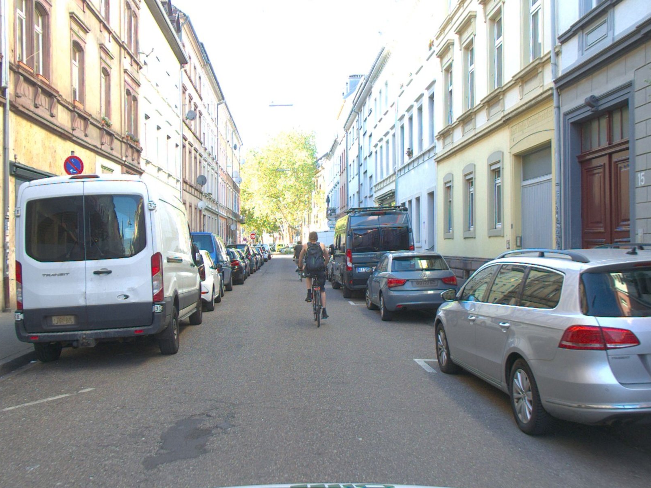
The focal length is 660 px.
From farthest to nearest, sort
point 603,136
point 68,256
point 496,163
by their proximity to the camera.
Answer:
1. point 496,163
2. point 603,136
3. point 68,256

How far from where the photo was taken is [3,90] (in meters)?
13.9

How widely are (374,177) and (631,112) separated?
3124 centimetres

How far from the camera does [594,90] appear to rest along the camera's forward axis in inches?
488

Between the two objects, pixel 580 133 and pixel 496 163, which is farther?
pixel 496 163

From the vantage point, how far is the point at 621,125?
11934 millimetres

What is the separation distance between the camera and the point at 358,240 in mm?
18966

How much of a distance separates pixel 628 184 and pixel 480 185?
26.3ft

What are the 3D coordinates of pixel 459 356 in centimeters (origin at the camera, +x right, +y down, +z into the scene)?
(160, 129, 790)

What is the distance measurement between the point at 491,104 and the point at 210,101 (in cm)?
3804

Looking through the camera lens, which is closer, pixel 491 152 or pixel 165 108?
pixel 491 152

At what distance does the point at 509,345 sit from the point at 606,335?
122 cm

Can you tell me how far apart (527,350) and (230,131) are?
6992 centimetres

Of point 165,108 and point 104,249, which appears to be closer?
point 104,249

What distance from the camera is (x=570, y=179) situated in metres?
13.5

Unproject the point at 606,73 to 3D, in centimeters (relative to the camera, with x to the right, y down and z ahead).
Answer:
(508, -293, 1201)

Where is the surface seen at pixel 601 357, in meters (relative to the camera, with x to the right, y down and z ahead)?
(2.00, 0.78, 4.82)

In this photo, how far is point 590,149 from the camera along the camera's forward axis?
43.4 feet

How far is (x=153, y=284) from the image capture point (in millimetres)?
8754

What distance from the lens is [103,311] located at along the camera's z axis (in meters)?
8.56

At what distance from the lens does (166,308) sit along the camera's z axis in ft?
28.7

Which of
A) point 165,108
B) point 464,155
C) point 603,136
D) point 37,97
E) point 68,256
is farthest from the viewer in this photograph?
point 165,108

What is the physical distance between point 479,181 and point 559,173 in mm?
6008
